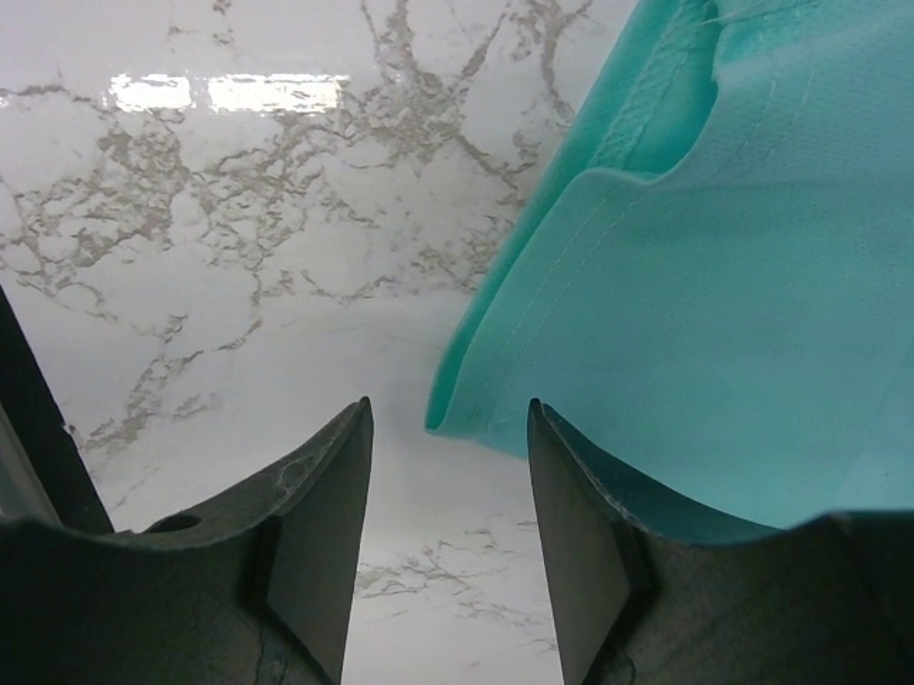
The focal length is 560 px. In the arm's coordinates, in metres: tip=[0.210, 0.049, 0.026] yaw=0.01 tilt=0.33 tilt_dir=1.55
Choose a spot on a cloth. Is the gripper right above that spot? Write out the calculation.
Cloth: at (696, 288)
Spot straight below the gripper: (446, 381)
Gap right in the picture ≈ 0.066 m
Gap up in the picture ≈ 0.030 m
Picture right, in the arm's axes = (cos(yaw), sin(yaw)) = (cos(0.01), sin(0.01)) = (1.000, 0.010)
Picture up, in the arm's axes = (-sin(yaw), cos(yaw)) = (-0.010, 1.000)
Move = gap right × picture right + gap up × picture up = 0.066 × (1.000, 0.010) + 0.030 × (-0.010, 1.000) = (0.066, 0.031) m
Target = tip + move = (0.210, 0.049) + (0.066, 0.031) = (0.276, 0.080) m
Distance to move = √(0.066² + 0.031²) = 0.073 m
Lined up (within 0.02 m)? 0.073 ≥ 0.02, so no
